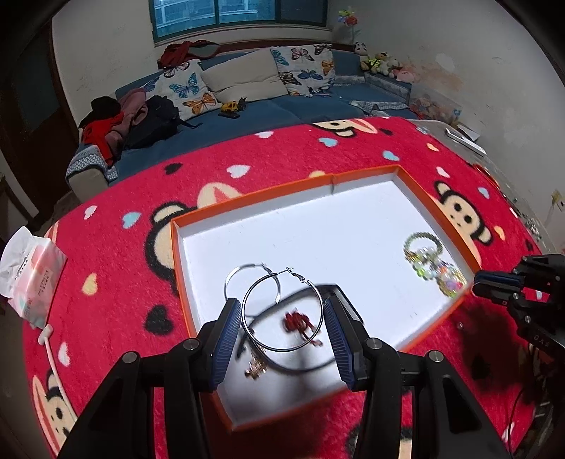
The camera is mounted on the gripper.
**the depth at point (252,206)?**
223 mm, roughly.

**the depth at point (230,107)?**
1126 mm, roughly.

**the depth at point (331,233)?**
225 mm, roughly.

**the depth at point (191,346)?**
76 mm, roughly.

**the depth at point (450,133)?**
438 mm, roughly.

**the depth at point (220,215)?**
214 mm, roughly.

